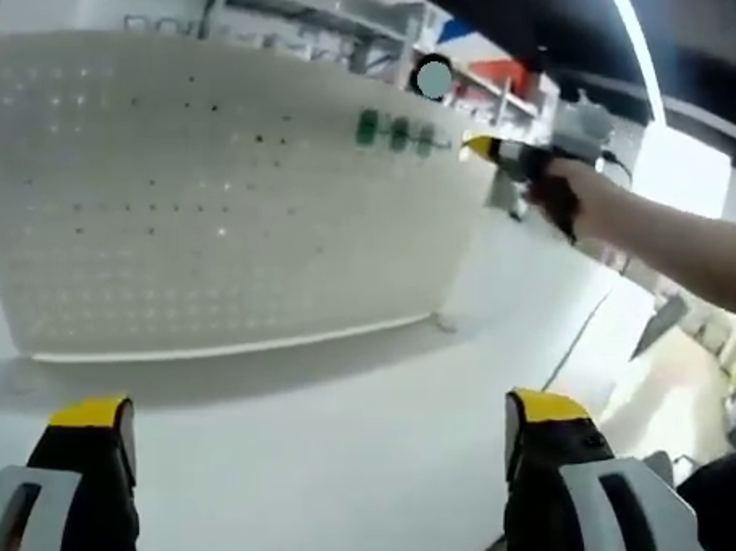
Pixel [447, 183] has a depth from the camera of 51cm.
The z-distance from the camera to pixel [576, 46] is 279cm.
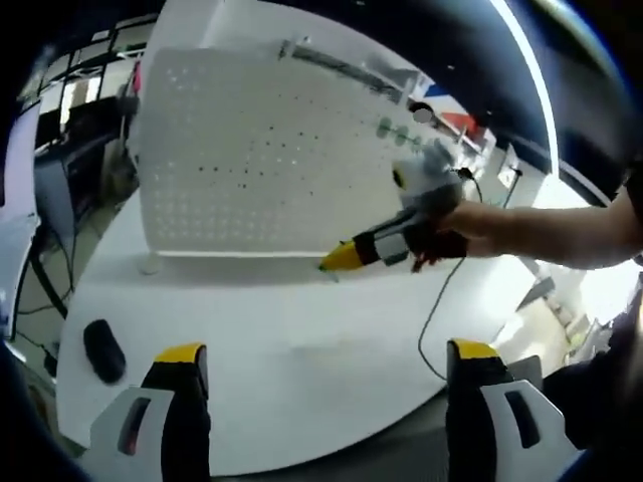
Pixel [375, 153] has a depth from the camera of 39cm.
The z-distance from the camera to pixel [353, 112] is 32cm.
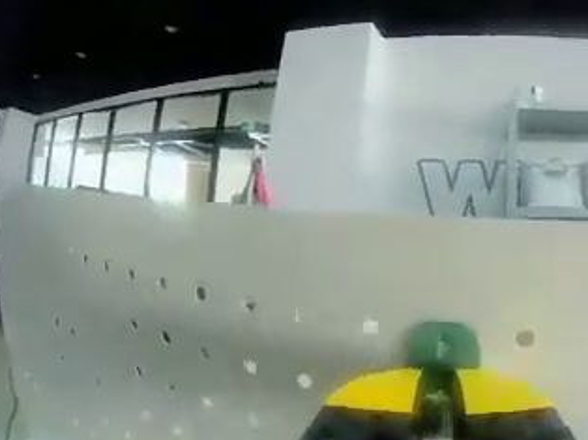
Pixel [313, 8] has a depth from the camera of 266cm.
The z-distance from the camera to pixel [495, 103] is 235cm.
